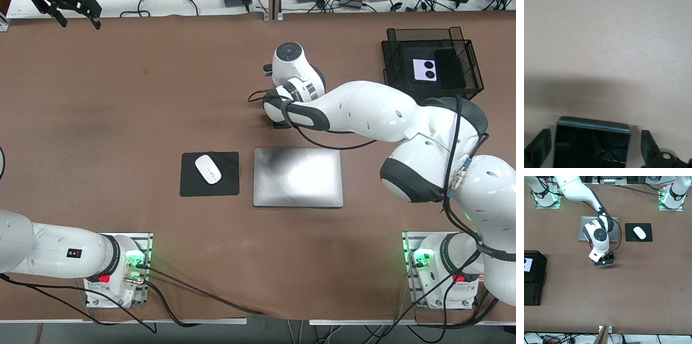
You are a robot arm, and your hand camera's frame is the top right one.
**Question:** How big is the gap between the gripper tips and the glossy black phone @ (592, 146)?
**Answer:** 1.7 cm

